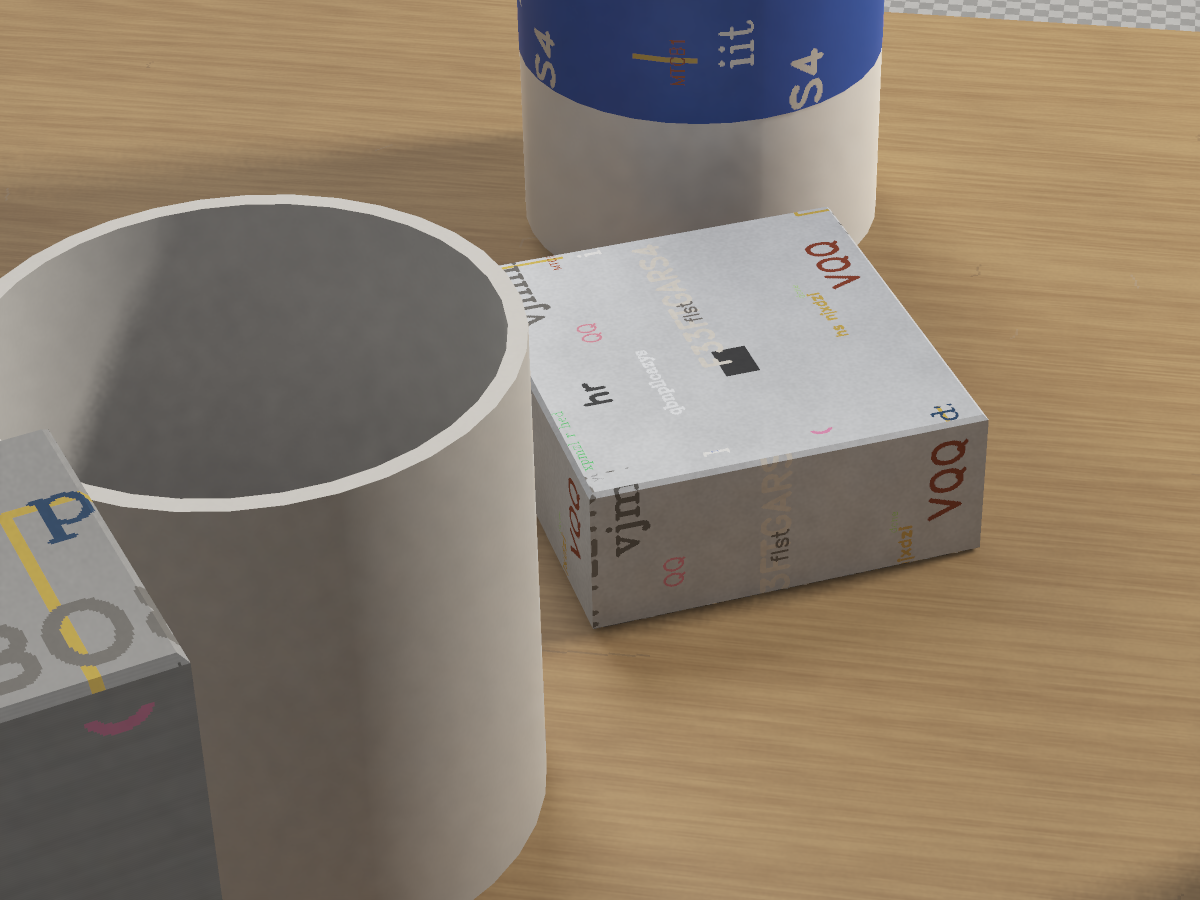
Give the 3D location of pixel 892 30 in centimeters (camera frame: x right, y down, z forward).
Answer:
(7.0, -10.1, 68.2)

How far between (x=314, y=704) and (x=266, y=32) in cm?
31.8

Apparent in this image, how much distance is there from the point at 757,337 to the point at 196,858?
11.57 inches

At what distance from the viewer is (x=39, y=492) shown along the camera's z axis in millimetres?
243

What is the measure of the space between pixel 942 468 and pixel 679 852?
91mm

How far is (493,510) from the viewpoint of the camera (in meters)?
0.410

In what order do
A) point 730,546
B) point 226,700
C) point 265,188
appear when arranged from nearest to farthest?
1. point 226,700
2. point 730,546
3. point 265,188

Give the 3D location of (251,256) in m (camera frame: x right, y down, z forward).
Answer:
(-0.056, -0.031, 0.455)

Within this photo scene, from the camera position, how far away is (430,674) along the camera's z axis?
41.2cm

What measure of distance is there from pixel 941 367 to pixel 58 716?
307 millimetres

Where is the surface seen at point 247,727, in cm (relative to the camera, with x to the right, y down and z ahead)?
(-5.0, 3.9, 40.4)

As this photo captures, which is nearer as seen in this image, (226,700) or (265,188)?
(226,700)

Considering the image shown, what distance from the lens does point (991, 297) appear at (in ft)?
1.914

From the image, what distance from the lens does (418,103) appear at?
2.155 ft

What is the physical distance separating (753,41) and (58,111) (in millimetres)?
186

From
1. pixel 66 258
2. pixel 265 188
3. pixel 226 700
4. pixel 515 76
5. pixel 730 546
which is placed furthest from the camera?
pixel 515 76

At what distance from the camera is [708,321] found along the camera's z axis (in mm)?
523

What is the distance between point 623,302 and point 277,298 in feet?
0.296

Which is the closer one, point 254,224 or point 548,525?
point 254,224

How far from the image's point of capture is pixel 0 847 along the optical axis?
226 millimetres

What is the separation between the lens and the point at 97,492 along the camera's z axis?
15.21 inches

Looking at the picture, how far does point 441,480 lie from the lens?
396 mm
